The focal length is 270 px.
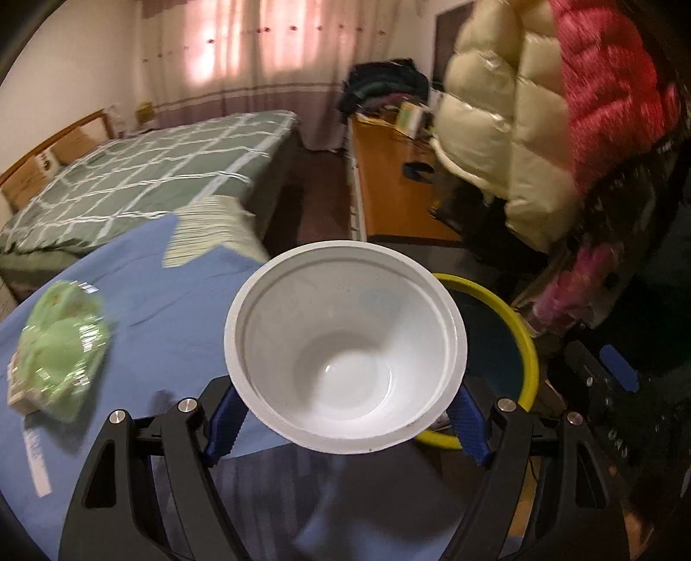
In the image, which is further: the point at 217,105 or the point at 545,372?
the point at 217,105

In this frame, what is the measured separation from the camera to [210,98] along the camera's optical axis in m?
2.129

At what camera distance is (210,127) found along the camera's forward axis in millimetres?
1502

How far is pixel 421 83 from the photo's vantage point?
1631 mm

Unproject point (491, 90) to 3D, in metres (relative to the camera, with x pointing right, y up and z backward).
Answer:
(0.200, 0.262, -0.244)

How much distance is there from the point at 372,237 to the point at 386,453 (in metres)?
0.537

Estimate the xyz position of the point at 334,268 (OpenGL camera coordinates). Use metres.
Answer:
(-0.004, 0.007, -0.112)

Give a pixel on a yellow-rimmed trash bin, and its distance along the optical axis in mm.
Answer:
(513, 328), 309 mm

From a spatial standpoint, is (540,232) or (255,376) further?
(540,232)

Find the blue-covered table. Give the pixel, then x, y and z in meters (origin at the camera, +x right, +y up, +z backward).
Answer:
(173, 310), at (-0.170, -0.026, -0.226)

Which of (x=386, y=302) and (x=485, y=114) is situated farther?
(x=485, y=114)

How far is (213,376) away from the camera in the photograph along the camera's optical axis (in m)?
0.189

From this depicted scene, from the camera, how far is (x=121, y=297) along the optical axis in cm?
22.5

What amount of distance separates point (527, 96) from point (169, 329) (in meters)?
0.483

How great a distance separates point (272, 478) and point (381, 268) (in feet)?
0.510

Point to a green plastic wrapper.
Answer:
(60, 358)

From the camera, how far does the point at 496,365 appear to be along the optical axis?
1.079ft

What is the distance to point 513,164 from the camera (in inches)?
10.55

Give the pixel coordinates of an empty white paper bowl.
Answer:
[346,367]

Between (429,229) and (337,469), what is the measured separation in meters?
0.631

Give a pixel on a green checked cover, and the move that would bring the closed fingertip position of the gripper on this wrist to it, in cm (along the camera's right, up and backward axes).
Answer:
(142, 172), offset (-102.1, 60.5, -84.5)

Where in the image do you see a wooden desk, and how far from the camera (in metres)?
[389,181], 0.868 metres

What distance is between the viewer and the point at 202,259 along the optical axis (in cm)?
27.5
